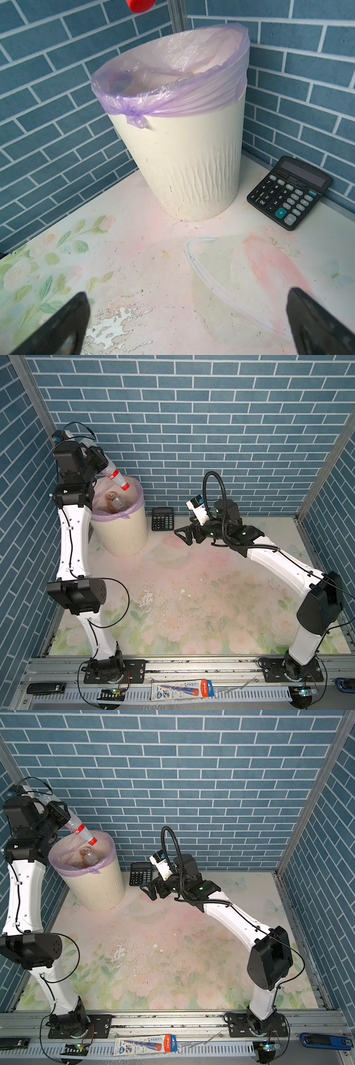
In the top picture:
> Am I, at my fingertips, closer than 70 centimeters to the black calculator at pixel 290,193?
yes
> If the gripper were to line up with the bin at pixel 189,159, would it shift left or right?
right
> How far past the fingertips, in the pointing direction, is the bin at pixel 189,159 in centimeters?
25.3
